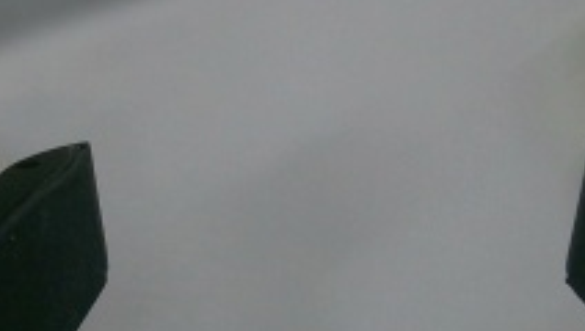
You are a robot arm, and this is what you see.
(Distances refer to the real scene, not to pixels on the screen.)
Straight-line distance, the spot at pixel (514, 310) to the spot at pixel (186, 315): 0.11 meters.
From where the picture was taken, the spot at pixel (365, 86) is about 0.23 meters away.
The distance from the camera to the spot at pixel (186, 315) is 0.18 meters.
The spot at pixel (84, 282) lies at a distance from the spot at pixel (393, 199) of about 0.13 meters.
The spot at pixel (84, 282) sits 0.10 meters from the camera.
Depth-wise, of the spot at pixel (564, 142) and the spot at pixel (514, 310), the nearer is the spot at pixel (514, 310).
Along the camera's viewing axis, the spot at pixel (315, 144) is 0.21 meters out.
